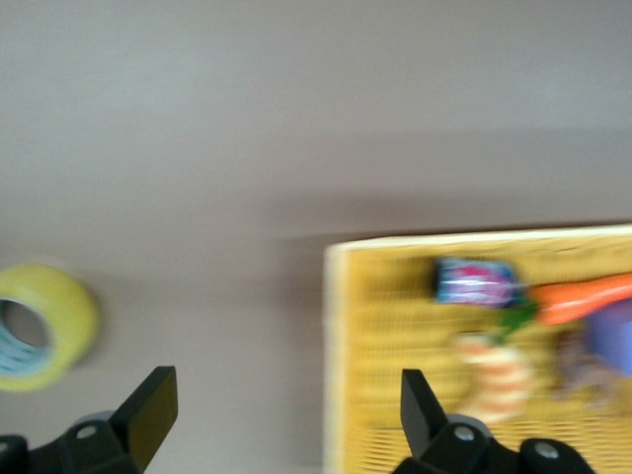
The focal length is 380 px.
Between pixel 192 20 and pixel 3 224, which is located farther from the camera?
pixel 3 224

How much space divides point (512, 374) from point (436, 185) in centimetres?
21.5

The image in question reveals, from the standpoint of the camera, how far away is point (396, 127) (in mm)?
367

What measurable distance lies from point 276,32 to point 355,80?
0.082m

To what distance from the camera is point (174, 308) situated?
1.298ft

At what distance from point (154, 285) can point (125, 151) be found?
0.441ft

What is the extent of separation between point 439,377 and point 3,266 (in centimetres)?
47.2

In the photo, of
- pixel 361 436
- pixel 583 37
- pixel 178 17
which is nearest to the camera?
pixel 178 17

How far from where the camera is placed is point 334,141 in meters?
0.366

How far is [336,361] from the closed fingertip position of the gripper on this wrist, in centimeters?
20.0

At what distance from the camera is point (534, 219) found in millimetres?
400

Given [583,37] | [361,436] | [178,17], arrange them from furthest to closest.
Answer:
[361,436] → [583,37] → [178,17]

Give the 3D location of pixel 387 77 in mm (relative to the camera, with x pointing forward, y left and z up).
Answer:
(356, -65, 150)

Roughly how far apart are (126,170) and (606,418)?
0.608m

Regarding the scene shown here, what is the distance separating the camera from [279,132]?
0.360 metres

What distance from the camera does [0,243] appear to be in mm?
367

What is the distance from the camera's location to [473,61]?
358 mm

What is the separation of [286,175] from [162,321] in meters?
0.201

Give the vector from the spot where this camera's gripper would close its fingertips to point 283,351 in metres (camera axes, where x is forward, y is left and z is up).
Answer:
(0.251, 0.027, -0.062)

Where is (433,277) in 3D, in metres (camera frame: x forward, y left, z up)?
(0.395, -0.118, -0.041)

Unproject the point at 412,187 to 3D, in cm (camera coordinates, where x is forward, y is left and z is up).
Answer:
(38.2, -9.4, 5.1)

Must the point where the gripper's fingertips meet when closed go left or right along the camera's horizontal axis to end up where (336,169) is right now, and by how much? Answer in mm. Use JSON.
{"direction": "right", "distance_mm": 28}

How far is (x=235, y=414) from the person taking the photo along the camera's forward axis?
1.412 feet

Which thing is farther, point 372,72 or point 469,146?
point 469,146

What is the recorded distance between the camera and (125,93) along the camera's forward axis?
0.343 m

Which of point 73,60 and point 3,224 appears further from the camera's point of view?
point 3,224

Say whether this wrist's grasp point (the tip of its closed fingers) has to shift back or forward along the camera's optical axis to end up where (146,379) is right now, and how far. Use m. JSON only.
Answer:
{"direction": "back", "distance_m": 0.029}
